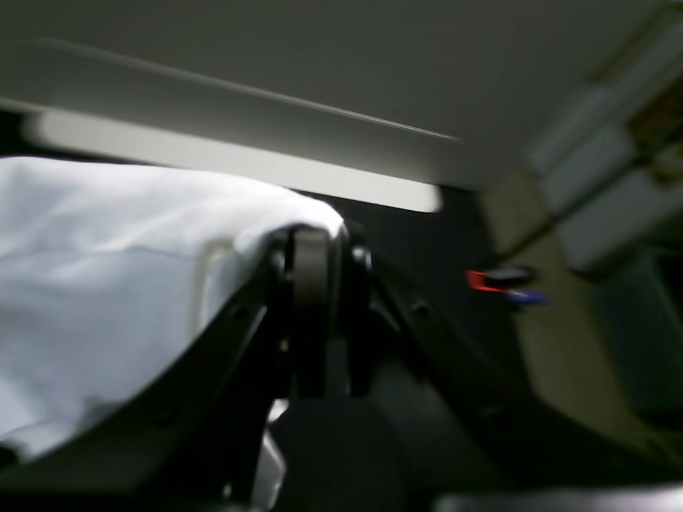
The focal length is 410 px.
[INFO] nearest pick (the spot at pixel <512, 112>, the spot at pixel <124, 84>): The spot at pixel <124, 84>.
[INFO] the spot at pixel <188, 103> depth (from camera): 20.5 inches.
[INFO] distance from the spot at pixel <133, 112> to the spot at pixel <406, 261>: 16.6 inches.
